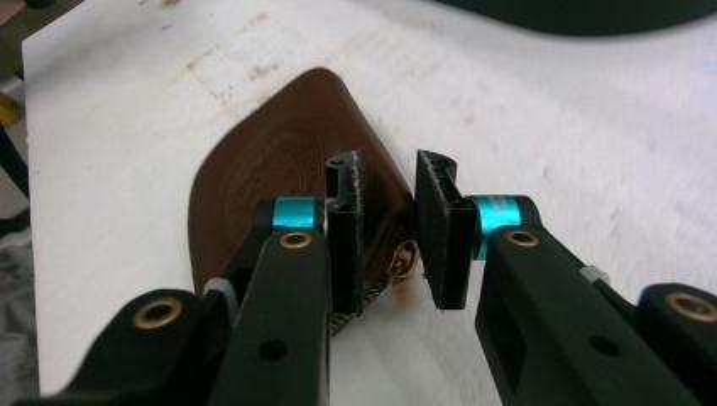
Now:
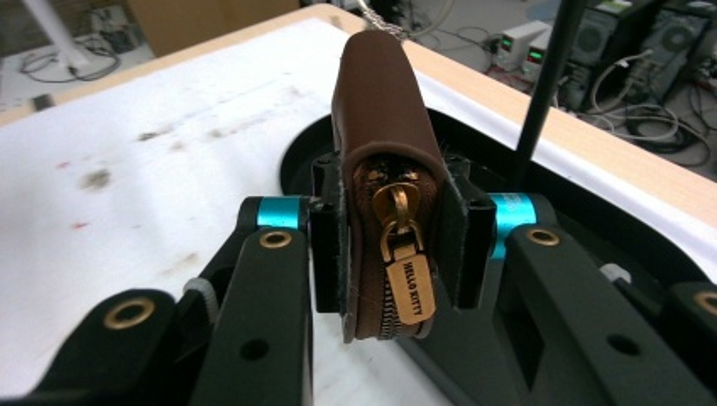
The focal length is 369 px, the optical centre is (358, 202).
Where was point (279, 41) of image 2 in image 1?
out of view
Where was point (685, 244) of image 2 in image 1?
out of view
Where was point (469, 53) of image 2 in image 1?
out of view
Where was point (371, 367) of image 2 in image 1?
[434, 28]
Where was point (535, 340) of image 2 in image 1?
on the gripper
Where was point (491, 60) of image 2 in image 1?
out of view
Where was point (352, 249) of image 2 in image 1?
on the gripper
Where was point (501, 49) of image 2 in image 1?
out of view
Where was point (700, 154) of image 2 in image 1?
out of view
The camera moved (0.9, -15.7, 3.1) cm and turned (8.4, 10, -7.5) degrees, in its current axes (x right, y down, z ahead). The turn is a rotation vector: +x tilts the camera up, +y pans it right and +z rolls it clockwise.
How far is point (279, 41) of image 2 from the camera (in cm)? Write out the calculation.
Same point in image 1: out of view, so can't triangulate
Depth by eye ≈ 49.9 cm
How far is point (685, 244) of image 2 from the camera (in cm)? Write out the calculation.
Same point in image 1: out of view, so can't triangulate
Depth by eye ≈ 24.4 cm
